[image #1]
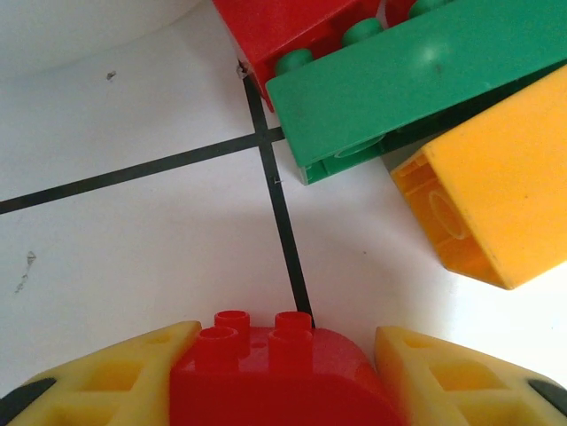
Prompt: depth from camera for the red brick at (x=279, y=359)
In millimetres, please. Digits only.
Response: 69

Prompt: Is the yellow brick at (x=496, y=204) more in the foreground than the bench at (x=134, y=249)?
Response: yes

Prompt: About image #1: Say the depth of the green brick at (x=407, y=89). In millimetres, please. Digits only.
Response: 68

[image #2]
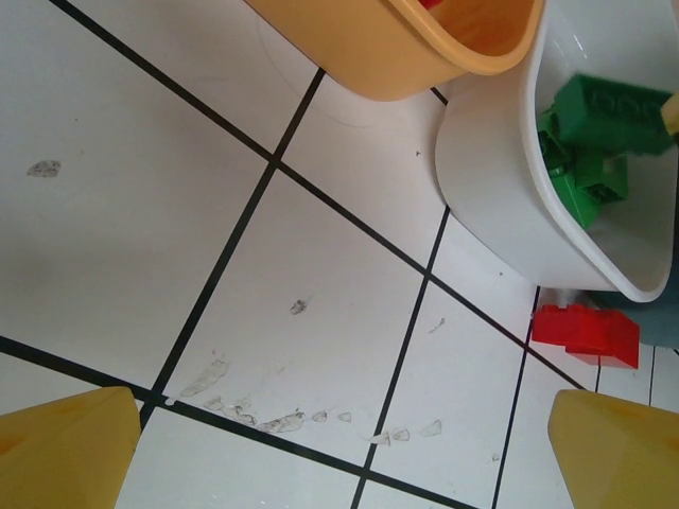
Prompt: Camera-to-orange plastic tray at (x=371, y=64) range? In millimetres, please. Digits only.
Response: 171

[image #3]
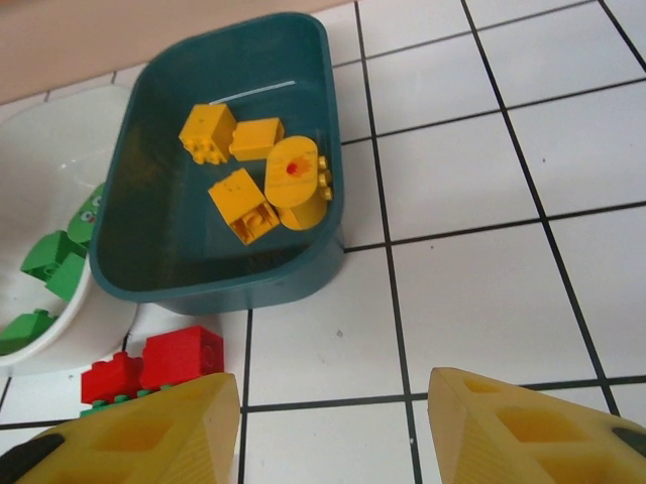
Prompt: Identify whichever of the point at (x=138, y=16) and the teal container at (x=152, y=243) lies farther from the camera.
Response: point at (x=138, y=16)

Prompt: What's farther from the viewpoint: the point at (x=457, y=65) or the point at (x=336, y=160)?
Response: point at (x=457, y=65)

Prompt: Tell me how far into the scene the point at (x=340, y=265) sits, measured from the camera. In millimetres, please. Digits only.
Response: 273

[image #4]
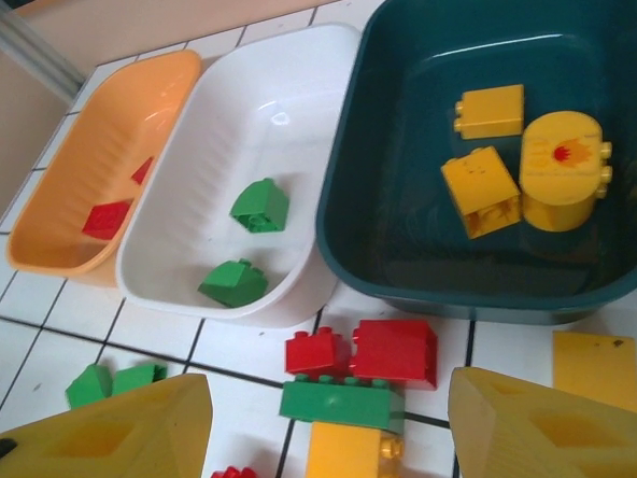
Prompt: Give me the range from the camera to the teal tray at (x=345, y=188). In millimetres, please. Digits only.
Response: 262

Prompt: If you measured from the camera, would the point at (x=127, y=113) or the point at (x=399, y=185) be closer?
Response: point at (x=399, y=185)

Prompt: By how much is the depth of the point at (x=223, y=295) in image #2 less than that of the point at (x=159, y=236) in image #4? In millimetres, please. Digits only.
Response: 182

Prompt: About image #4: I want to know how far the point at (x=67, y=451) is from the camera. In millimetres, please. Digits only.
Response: 65

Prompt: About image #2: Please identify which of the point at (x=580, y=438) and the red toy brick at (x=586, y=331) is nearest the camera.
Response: point at (x=580, y=438)

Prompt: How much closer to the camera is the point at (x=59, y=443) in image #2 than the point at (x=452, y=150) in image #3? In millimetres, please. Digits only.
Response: 226

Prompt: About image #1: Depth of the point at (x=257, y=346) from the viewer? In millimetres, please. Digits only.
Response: 80

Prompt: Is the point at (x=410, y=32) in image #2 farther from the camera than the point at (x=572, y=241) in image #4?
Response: no

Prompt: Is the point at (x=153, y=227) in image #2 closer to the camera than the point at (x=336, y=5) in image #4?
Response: yes

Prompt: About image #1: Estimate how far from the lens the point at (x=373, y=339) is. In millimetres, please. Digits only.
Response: 96

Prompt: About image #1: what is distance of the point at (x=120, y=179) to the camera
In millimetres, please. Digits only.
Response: 106

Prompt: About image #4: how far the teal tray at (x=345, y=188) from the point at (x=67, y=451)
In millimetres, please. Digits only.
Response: 214

